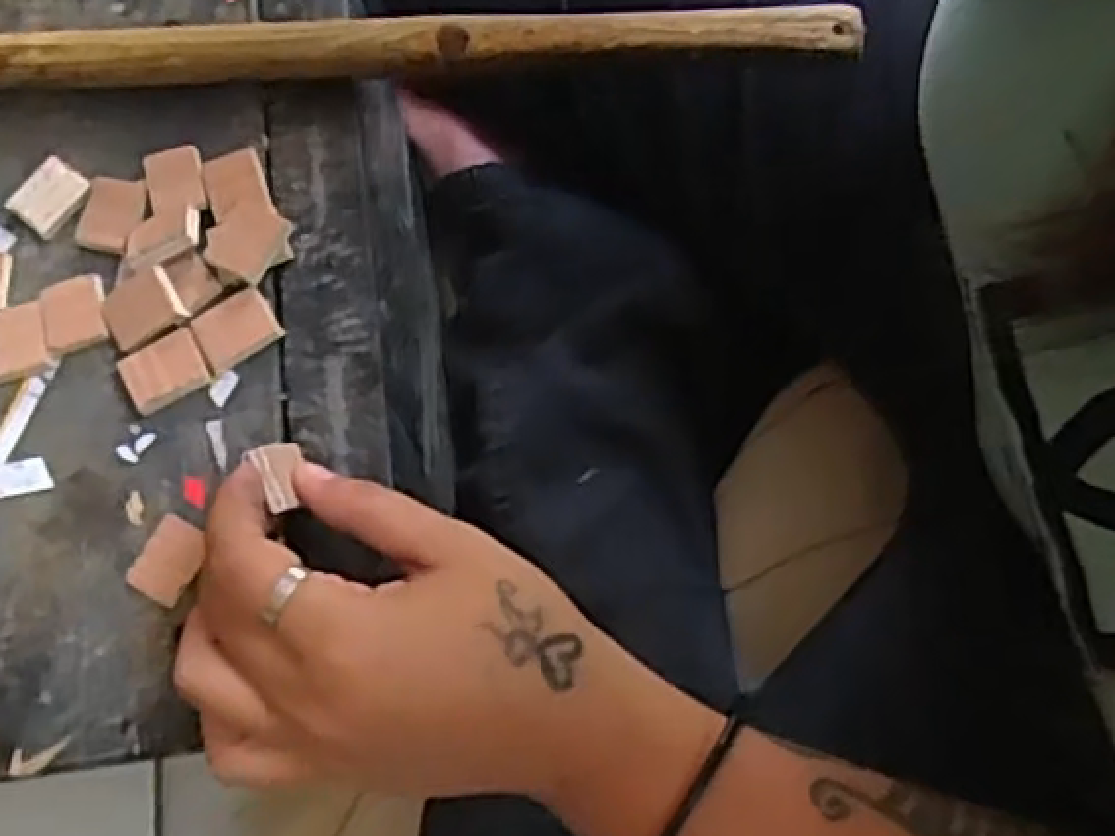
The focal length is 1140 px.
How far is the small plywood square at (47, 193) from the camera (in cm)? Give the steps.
Edge pixels: (74, 168), (23, 224)
Real size ≈ 2.6 cm
Size in the image = sqrt((74 - 23)^2 + (224 - 168)^2) = 76 px
Distance = focal length * real size / size in the image = 1140 * 2.6 / 76 = 39.0 cm
